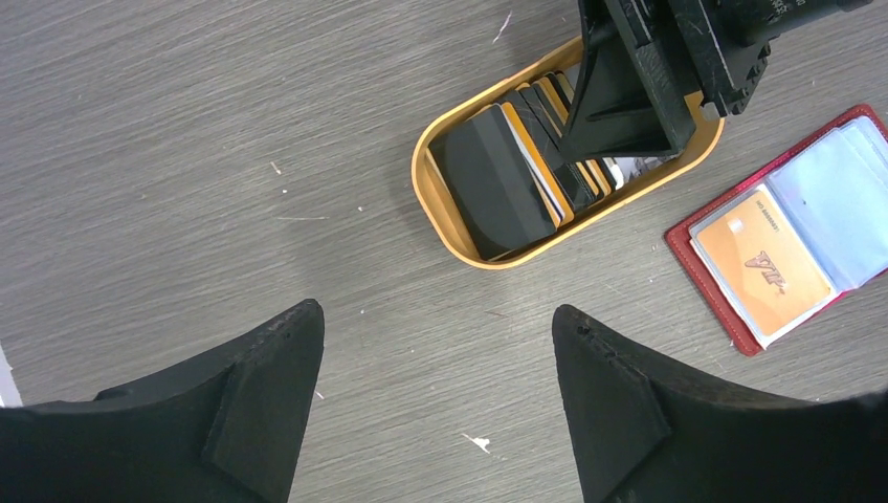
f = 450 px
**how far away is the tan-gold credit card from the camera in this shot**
11.9 inches.

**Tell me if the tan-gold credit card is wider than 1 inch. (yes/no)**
Yes.

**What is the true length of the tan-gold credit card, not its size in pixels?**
3.6 inches.

